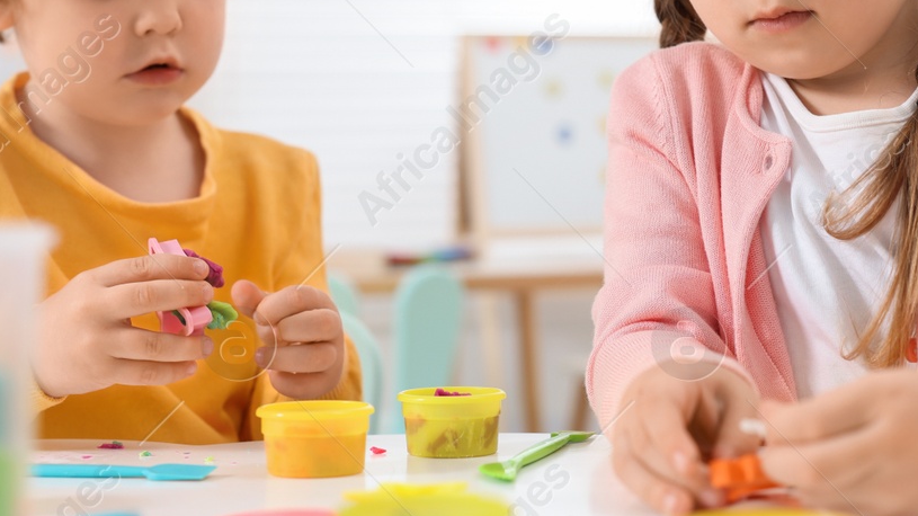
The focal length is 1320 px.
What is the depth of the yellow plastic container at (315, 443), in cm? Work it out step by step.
Opposite edges: (256, 412), (372, 412)
Physical size parallel to the image plane ~ 6.6 cm
Apparent size = 372 - 256 = 116 px
Depth = focal length * physical size / apparent size = 1320 * 6.6 / 116 = 75.1 cm
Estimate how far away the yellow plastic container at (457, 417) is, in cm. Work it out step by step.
Opposite edges: (397, 398), (504, 398)
Physical size parallel to the image plane ~ 6.6 cm
Apparent size = 504 - 397 = 107 px
Depth = focal length * physical size / apparent size = 1320 * 6.6 / 107 = 81.4 cm
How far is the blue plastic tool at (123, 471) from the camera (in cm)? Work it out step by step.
Opposite edges: (30, 471), (213, 471)
Physical size parallel to the image plane ~ 10.6 cm
Apparent size = 213 - 30 = 183 px
Depth = focal length * physical size / apparent size = 1320 * 10.6 / 183 = 76.5 cm
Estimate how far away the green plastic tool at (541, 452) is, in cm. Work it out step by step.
Opposite edges: (486, 478), (589, 432)
Physical size parallel to the image plane ~ 6.7 cm
Apparent size = sqrt((589 - 486)**2 + (478 - 432)**2) = 113 px
Depth = focal length * physical size / apparent size = 1320 * 6.7 / 113 = 78.3 cm
